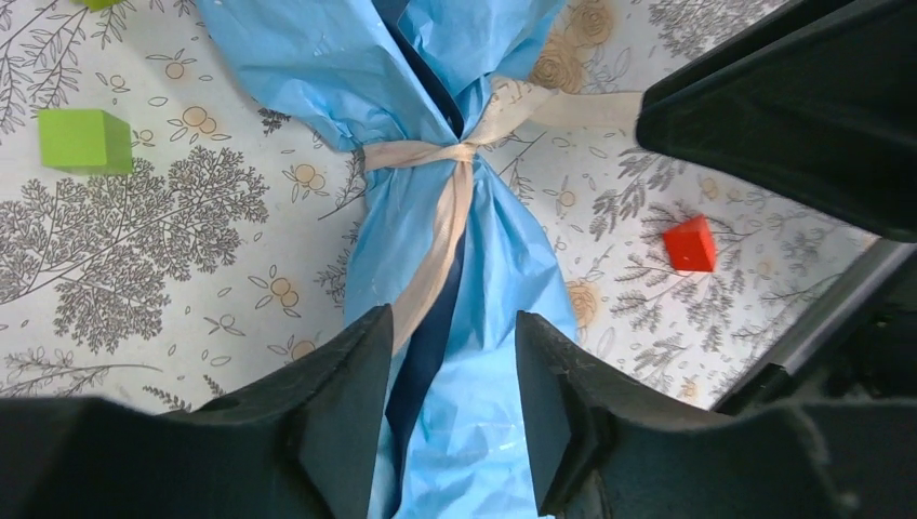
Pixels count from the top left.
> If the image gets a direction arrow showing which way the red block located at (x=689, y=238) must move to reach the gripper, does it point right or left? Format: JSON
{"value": "left"}
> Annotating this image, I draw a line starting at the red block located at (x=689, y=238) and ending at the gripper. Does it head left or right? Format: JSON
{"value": "left"}
